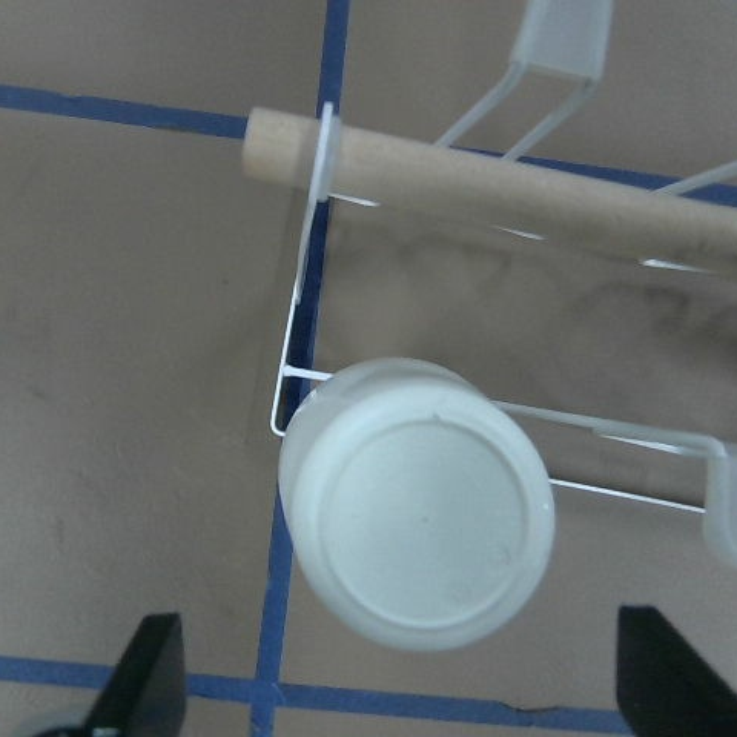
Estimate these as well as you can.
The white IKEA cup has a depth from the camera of 6 inches.
